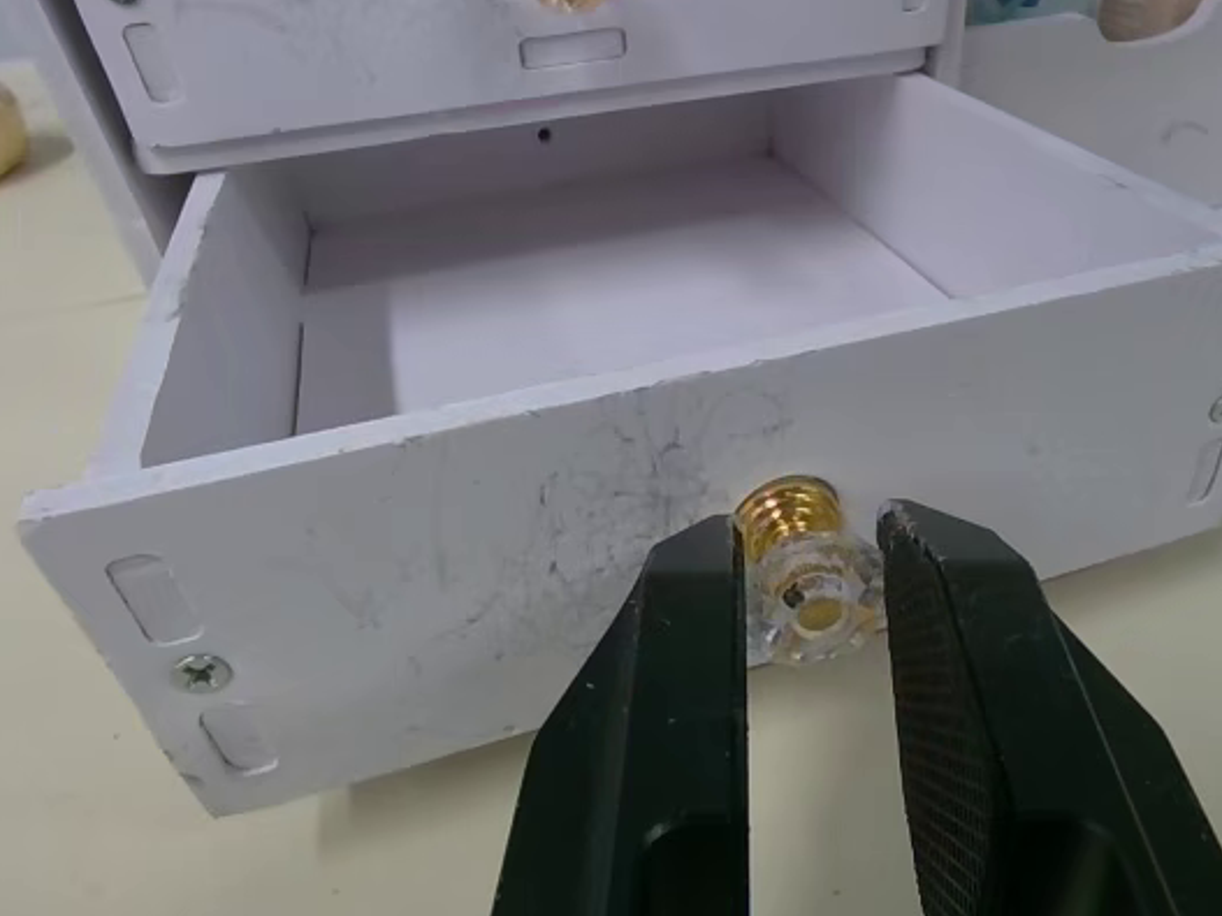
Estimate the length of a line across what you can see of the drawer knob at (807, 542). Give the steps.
Physical size ~ 2.1 cm
Opposite edges: (799, 475), (823, 657)
Size in the image = sqrt((823 - 799)**2 + (657 - 475)**2) = 184 px
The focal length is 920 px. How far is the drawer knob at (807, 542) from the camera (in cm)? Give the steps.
Distance from the camera = focal length * physical size / size in the image = 920 * 2.1 / 184 = 10.5 cm
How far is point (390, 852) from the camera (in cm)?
12.5
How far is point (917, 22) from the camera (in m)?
0.186
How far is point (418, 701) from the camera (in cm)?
10.9
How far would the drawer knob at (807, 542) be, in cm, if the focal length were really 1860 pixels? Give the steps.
Distance from the camera = focal length * physical size / size in the image = 1860 * 2.1 / 184 = 21.2 cm
